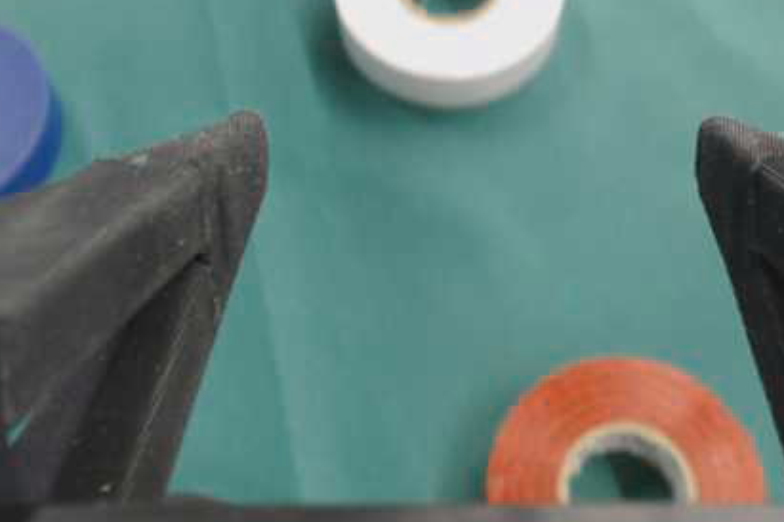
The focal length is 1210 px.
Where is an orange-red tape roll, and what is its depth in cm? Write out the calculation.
Location: (643, 406)
Edges: (500, 430), (744, 430)
Apparent size = 744 - 500 = 244 px
Real size ≈ 6.7 cm
Depth = focal length * real size / apparent size = 1210 * 6.7 / 244 = 33.2 cm
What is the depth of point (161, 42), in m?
0.41
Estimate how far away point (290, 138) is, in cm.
39.4
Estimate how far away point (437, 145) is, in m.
0.40
